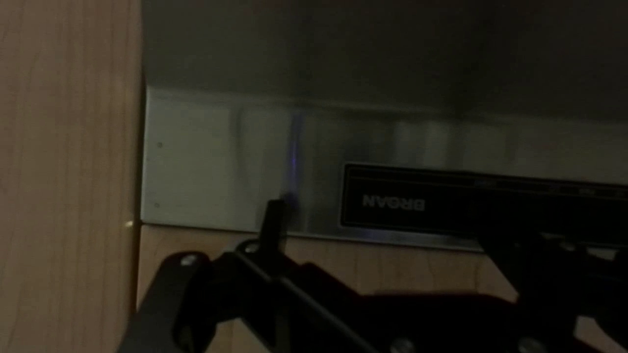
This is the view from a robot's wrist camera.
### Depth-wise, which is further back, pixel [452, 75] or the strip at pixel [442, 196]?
the strip at pixel [442, 196]

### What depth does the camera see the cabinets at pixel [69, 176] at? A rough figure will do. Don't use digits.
one hundred seventy-three millimetres

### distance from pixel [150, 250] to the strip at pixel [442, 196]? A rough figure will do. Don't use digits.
one hundred forty-one millimetres

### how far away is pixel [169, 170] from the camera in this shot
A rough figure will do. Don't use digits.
one hundred seventy-one millimetres

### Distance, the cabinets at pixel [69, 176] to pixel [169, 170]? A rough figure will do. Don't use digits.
forty-nine millimetres

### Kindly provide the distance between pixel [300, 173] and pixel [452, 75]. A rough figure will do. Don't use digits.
seventy-seven millimetres

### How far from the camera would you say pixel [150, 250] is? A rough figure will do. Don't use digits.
one hundred seventy-four millimetres

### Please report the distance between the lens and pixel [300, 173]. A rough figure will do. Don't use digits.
one hundred sixty-nine millimetres

